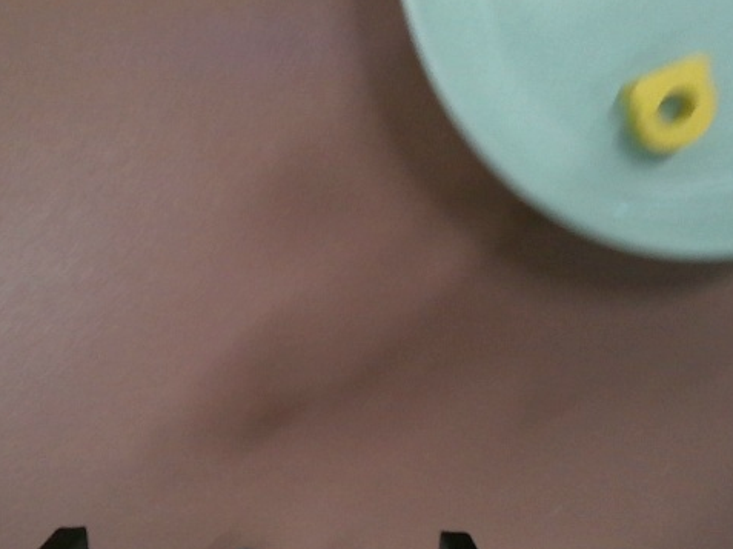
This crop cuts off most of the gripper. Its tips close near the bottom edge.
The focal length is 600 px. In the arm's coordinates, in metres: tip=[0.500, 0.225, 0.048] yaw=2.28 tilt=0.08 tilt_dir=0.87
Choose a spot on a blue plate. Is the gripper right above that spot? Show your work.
Blue plate: at (530, 42)
Going straight down, the gripper lands at: (275, 461)
Offset right in the picture ≈ 0.083 m
Offset up in the picture ≈ 0.141 m
Picture right, in the arm's axes = (cos(yaw), sin(yaw)) = (cos(2.28), sin(2.28)) = (-0.651, 0.759)
Picture up, in the arm's axes = (-sin(yaw), cos(yaw)) = (-0.759, -0.651)
Move = offset right * picture right + offset up * picture up = 0.083 * (-0.651, 0.759) + 0.141 * (-0.759, -0.651) = (-0.161, -0.029) m
Target = tip + move = (0.500, 0.225) + (-0.161, -0.029) = (0.339, 0.196) m
Length of the move = sqrt((-0.161)^2 + (-0.029)^2) = 0.164 m
Lined up (within 0.02 m)? 0.164 >= 0.02, so no
